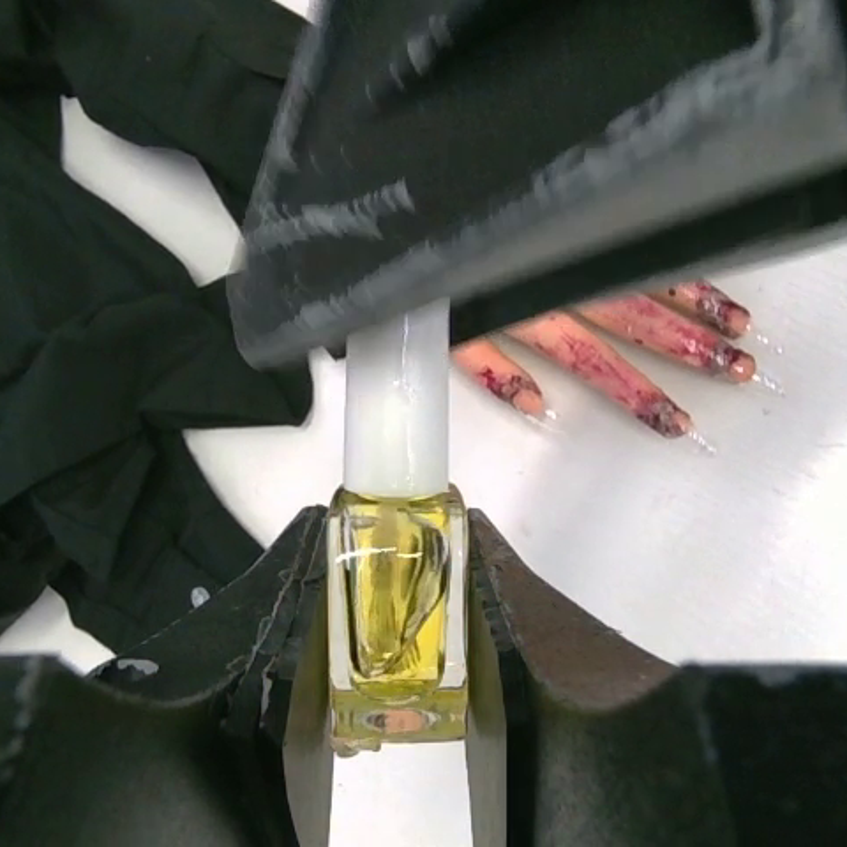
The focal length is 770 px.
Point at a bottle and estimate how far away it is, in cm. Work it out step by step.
Location: (397, 539)
Opposite edges: (397, 498), (397, 742)
Span in pixels = 742 - 498 = 244 px
True span ~ 3.6 cm
Distance = focal length * true span / span in pixels = 770 * 3.6 / 244 = 11.4 cm
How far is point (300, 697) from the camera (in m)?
0.084
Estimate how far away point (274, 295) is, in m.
0.098
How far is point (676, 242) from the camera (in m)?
0.103
